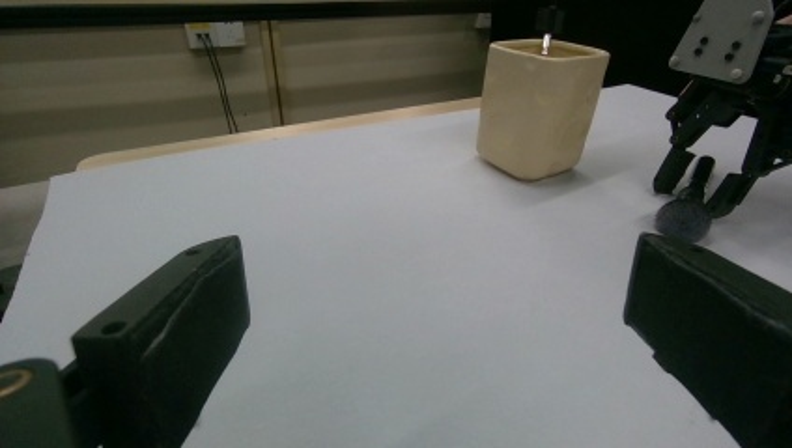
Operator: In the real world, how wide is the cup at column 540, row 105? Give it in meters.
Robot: 0.098
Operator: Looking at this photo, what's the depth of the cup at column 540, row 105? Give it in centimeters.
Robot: 32.2
